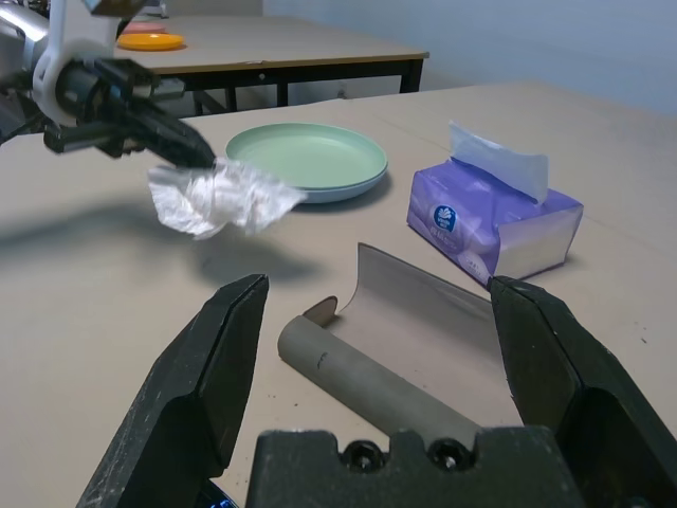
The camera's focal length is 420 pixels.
* **lens-to-surface at <149, 165> distance:** 0.502m
* **real distance the surface at <149, 165> to the surface at <176, 222>:** 0.254m
* **the surface at <579, 37> z distance from camera:** 1.284m
* **nearer to lens (the surface at <515, 44> / the surface at <329, 158>):** the surface at <329, 158>
* **depth reading for the surface at <143, 110>:** 0.296m
* **the surface at <49, 315> distance from lens:** 0.283m
* **straight-line distance the surface at <579, 37> to the surface at <49, 315>:** 1.554m
* **the surface at <176, 222> distance from viewpoint:** 0.290m
